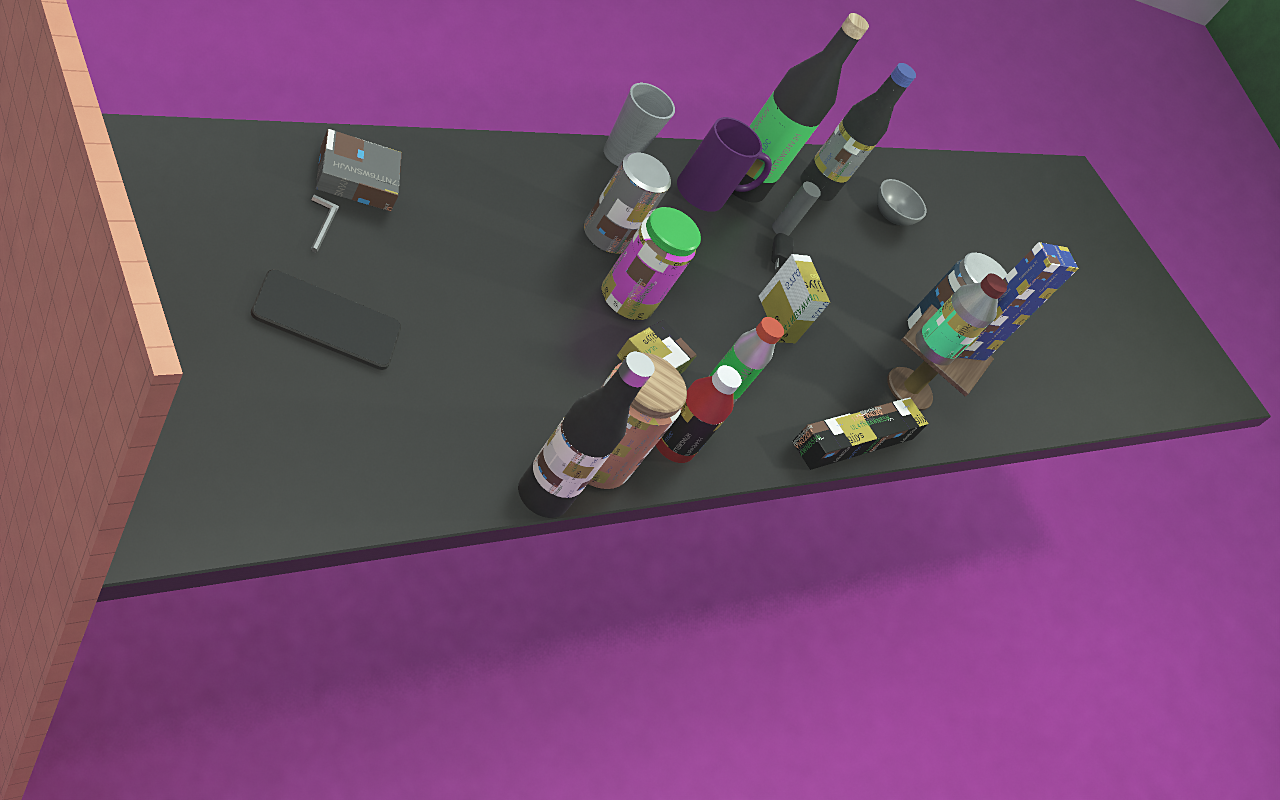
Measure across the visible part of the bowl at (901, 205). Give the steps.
True span ~ 7.9 cm
Edge pixels: (881, 185), (917, 221)
Apparent span = sqrt((917 - 881)**2 + (221 - 185)**2) = 51 px
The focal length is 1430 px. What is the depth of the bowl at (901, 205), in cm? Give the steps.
Depth = focal length * true span / apparent span = 1430 * 7.9 / 51 = 221.5 cm
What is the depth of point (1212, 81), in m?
5.071
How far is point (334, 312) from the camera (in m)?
1.528
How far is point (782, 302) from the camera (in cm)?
184.5
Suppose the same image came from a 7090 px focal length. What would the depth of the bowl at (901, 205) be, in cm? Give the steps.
Depth = focal length * true span / apparent span = 7090 * 7.9 / 51 = 1098.3 cm
